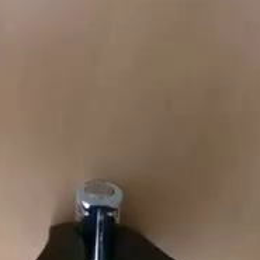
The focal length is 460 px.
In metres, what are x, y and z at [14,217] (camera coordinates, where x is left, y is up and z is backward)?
(0.025, -0.019, -0.096)

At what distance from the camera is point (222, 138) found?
0.090 metres

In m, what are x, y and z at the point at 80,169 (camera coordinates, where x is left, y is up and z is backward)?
(0.010, -0.008, -0.092)

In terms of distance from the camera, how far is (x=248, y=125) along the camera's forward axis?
3.51 inches

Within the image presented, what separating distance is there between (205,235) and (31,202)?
38mm

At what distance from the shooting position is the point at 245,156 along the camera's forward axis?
0.300 ft

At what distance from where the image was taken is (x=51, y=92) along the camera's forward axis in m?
0.086

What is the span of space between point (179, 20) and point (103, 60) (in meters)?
0.015

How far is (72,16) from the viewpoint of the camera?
0.265ft

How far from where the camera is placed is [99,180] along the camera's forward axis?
0.093 m

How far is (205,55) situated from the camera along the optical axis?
84 millimetres

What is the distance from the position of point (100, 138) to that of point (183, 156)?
0.054 feet

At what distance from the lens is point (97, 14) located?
0.081 meters

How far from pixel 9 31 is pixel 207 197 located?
0.050 metres

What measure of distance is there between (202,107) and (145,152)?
0.014 m

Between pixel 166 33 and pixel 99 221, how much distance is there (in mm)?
39

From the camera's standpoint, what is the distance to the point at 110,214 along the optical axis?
0.091 metres

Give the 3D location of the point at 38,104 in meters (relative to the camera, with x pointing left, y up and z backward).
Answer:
(0.018, 0.005, -0.087)
